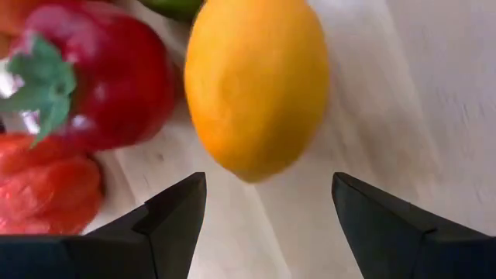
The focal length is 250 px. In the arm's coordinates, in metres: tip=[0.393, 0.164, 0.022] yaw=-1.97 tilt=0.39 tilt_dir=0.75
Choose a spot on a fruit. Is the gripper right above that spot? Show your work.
Fruit: pixel (257, 74)
Going straight down, the gripper lands at: (287, 166)
Offset right in the image ≈ 0.002 m
Offset up in the image ≈ 0.045 m
Image right, in the arm's axes = (cos(yaw), sin(yaw)) = (cos(-1.97), sin(-1.97)) = (-0.389, -0.921)
Image up, in the arm's axes = (-sin(yaw), cos(yaw)) = (0.921, -0.389)
Move = offset right × image right + offset up × image up = 0.002 × (-0.389, -0.921) + 0.045 × (0.921, -0.389) = (0.041, -0.019) m
Target = tip + move = (0.393, 0.164) + (0.041, -0.019) = (0.434, 0.145) m
Distance to move = √(0.041² + (-0.019)²) = 0.045 m
Lined up (within 0.02 m)? 0.045 ≥ 0.02, so no
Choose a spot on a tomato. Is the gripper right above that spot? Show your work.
Tomato: pixel (90, 62)
Going straight down, the gripper lands at: (287, 166)
Offset right in the image ≈ -0.062 m
Offset up in the image ≈ 0.051 m
Image right, in the arm's axes = (cos(yaw), sin(yaw)) = (cos(-1.97), sin(-1.97)) = (-0.389, -0.921)
Image up, in the arm's axes = (-sin(yaw), cos(yaw)) = (0.921, -0.389)
Move = offset right × image right + offset up × image up = -0.062 × (-0.389, -0.921) + 0.051 × (0.921, -0.389) = (0.071, 0.037) m
Target = tip + move = (0.393, 0.164) + (0.071, 0.037) = (0.464, 0.201) m
Distance to move = √(0.071² + 0.037²) = 0.080 m
Lined up (within 0.02 m)? 0.080 ≥ 0.02, so no
